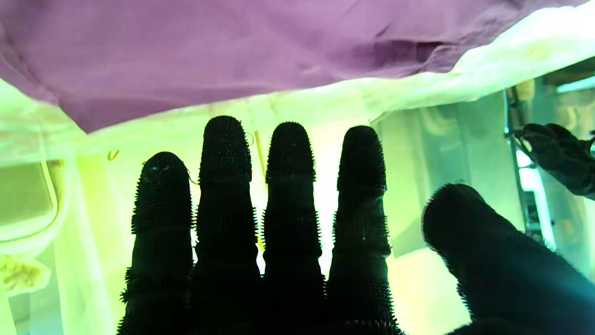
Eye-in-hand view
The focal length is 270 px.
Comparing the point at (153, 17) and the point at (2, 180), the more distant object is the point at (2, 180).
The distance between the lens and the point at (549, 7) is 0.269 m.
In this image, the depth of the point at (535, 37) is roughly 0.372 m.
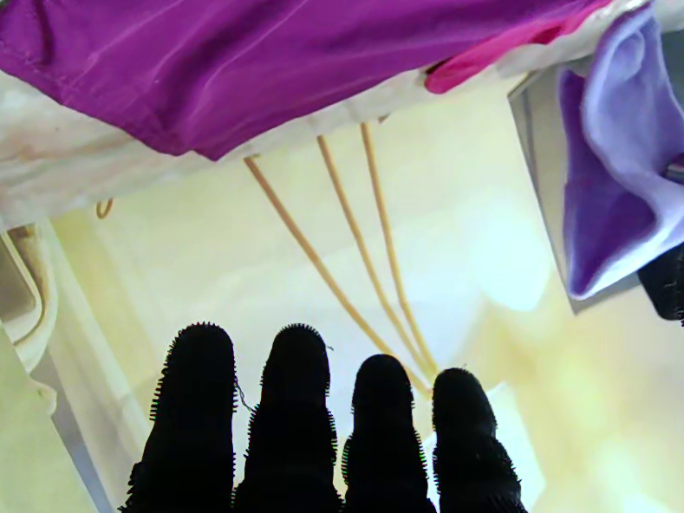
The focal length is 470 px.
Comparing the point at (172, 192) and the point at (485, 179), the more distant object is the point at (485, 179).
The distance between the lens and the point at (508, 327) is 0.703 m.
In this image, the depth of the point at (257, 186) is roughly 0.617 m.
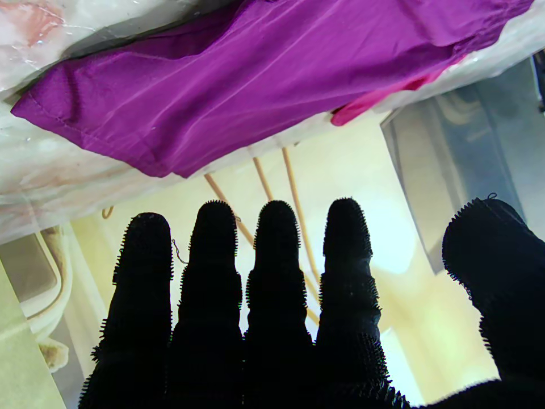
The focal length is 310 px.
Comparing the point at (257, 147) and the point at (455, 130), the more distant object is the point at (455, 130).
The distance between the lens and the point at (315, 83) is 0.296 m.
In this image, the depth of the point at (290, 119) is roughly 0.387 m.
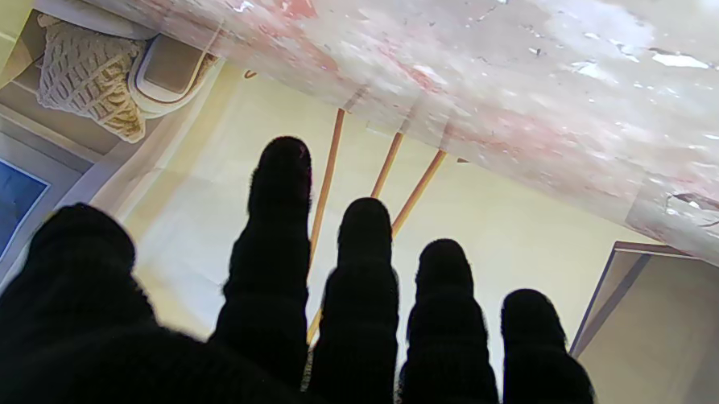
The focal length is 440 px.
Comparing the point at (402, 83) and the point at (105, 109), the more distant object is the point at (105, 109).
The distance between the lens and the point at (161, 204) is 0.666 m.
In this image, the depth of the point at (684, 106) is roughly 0.213 m.
